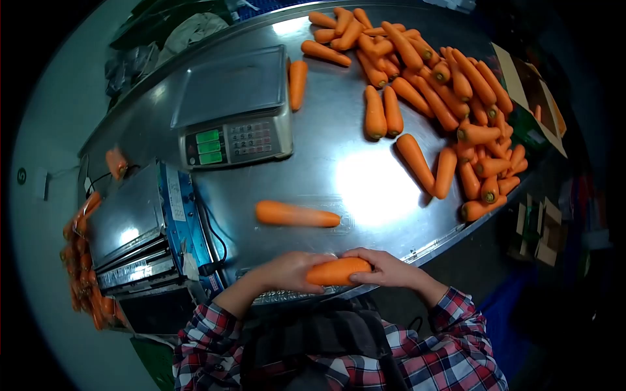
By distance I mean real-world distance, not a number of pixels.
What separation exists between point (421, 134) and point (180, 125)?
0.690 metres

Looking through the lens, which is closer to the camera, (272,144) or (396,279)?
(396,279)

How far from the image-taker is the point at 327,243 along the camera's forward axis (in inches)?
18.96

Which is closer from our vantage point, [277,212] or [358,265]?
[358,265]

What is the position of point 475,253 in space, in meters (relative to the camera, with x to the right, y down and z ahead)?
(1.185, 0.432, 1.114)

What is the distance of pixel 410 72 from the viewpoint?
491mm

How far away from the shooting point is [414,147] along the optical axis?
475 mm

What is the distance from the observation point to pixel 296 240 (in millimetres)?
481

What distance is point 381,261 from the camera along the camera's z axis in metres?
0.322

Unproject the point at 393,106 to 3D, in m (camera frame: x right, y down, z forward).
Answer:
(0.215, -0.252, 0.497)

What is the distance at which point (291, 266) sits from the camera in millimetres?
312

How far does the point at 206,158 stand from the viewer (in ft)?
1.586

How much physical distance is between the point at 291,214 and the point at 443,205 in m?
0.411

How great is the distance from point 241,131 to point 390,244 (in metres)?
0.468

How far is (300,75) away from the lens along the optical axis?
503mm

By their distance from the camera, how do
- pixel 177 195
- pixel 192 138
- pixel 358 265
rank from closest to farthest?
pixel 358 265 < pixel 177 195 < pixel 192 138

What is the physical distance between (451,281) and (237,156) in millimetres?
1407

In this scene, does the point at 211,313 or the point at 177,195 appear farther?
the point at 177,195

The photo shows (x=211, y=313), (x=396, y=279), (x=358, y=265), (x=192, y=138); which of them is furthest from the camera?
(x=192, y=138)

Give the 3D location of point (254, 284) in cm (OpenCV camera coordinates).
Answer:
(-10.1, 14.3, 29.0)

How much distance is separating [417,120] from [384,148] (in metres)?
0.177

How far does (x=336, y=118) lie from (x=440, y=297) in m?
0.498

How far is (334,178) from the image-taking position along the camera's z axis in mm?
501
